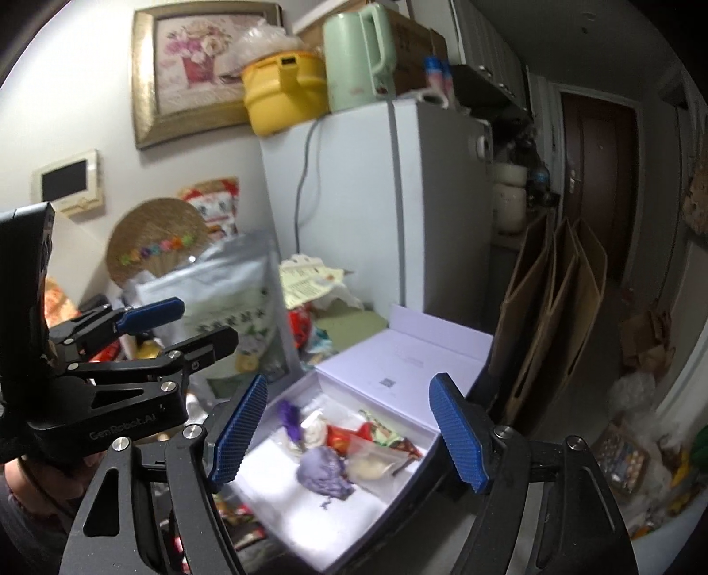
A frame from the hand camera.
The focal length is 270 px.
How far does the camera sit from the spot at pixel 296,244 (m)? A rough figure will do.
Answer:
0.73
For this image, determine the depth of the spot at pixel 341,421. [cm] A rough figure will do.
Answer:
39
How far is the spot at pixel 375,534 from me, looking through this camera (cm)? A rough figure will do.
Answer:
24
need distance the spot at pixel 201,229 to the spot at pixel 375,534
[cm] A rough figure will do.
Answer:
66
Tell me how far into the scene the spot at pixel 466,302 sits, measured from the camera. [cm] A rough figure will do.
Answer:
73
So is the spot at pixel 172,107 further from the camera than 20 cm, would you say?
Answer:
yep
